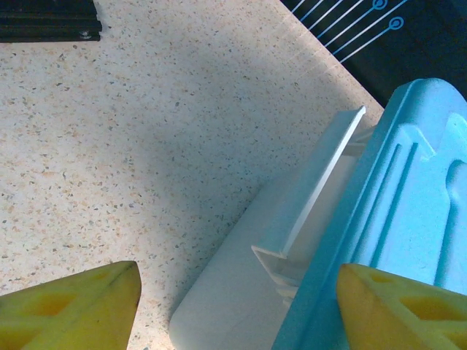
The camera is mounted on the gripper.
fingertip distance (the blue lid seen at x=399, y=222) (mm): 80
